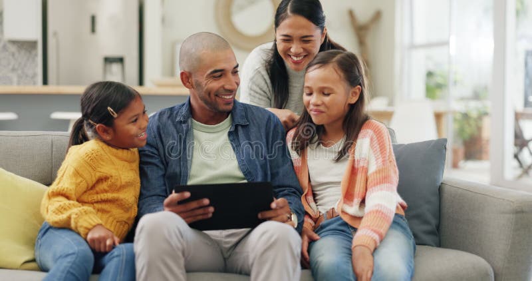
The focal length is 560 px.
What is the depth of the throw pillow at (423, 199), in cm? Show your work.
Edge pixels: (422, 141), (433, 246)
Physical size ≈ 39.4 cm
Apparent size = √((433 − 422)² + (246 − 141)²) = 106 px
Depth = focal length × physical size ÷ apparent size = 560 × 39.4 ÷ 106 = 208.2 cm
